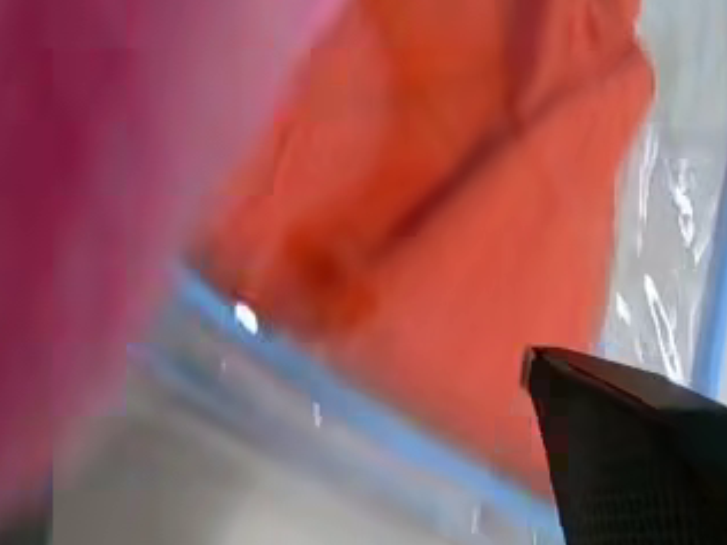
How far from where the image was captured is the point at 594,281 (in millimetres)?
206

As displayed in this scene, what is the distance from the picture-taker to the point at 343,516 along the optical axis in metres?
0.149

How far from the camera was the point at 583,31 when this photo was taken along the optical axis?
0.233 m

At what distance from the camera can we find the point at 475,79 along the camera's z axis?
199 millimetres

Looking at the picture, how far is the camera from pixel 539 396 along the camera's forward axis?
0.102 m

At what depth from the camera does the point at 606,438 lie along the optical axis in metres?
0.084

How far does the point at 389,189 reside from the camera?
170 mm

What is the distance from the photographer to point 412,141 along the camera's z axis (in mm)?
179

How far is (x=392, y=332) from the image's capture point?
158 mm

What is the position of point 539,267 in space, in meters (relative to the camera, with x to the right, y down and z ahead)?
(0.036, -0.001, 0.191)
